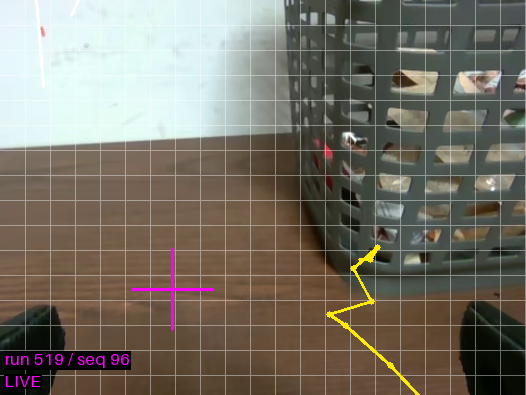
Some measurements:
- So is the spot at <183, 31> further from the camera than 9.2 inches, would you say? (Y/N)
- Y
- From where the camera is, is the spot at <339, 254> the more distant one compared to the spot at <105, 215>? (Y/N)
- N
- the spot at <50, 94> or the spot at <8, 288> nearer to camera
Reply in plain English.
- Of the spot at <50, 94> and the spot at <8, 288>, the camera is closer to the spot at <8, 288>.
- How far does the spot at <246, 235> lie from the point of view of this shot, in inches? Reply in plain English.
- The scene depth at the spot at <246, 235> is 16.0 inches.
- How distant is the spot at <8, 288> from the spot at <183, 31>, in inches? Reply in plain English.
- A straight line from the spot at <183, 31> to the spot at <8, 288> would be 15.3 inches long.
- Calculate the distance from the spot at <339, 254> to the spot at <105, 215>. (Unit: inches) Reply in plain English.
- In the real scene, the spot at <339, 254> and the spot at <105, 215> are separated by 10.5 inches, point to point.
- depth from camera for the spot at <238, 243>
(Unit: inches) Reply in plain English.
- The spot at <238, 243> lies at roughly 15.5 inches from the camera.
